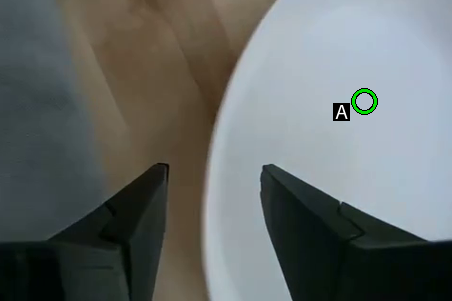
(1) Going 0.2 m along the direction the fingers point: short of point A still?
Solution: nope
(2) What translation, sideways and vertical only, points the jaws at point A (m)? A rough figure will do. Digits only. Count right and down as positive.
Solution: [0.09, -0.01]
